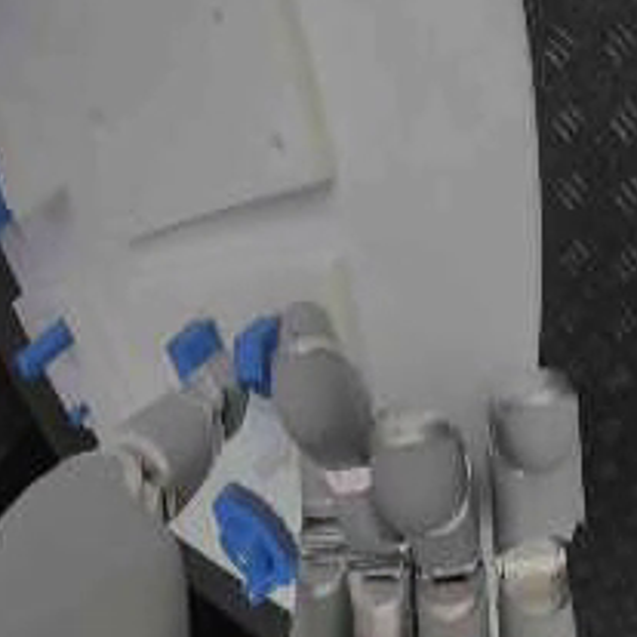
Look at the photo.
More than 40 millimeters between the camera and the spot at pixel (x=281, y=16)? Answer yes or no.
yes
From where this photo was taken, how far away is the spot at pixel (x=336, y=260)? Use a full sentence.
The image puts the spot at pixel (x=336, y=260) at a depth of 120 millimeters.
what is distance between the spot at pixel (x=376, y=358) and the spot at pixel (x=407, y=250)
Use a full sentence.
The distance separating the spot at pixel (x=376, y=358) and the spot at pixel (x=407, y=250) is roughly 30 millimeters.
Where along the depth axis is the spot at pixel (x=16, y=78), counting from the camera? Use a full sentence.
Measured from the camera, the spot at pixel (x=16, y=78) is 157 millimeters away.
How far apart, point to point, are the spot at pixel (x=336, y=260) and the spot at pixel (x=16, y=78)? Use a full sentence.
Between the spot at pixel (x=336, y=260) and the spot at pixel (x=16, y=78), the distance is 166 millimeters.
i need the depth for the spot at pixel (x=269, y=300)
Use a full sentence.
The scene depth at the spot at pixel (x=269, y=300) is 137 millimeters.
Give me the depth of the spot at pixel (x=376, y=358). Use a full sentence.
Looking through the camera, the spot at pixel (x=376, y=358) is about 128 millimeters away.
